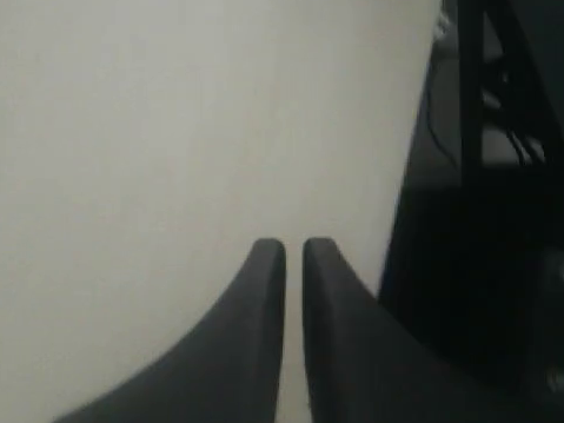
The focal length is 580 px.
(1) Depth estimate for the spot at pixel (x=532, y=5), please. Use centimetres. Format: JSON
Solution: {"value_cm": 33.0}
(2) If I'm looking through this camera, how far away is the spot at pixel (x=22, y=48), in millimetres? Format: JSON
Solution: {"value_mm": 273}
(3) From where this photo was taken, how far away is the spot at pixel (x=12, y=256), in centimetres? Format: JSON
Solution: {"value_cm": 25.4}
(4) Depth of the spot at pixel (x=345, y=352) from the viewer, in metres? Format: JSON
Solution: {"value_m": 0.087}
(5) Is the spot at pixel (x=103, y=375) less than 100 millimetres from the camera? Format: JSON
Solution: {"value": false}
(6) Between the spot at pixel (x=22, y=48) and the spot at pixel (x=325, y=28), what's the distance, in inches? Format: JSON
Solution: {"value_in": 6.0}
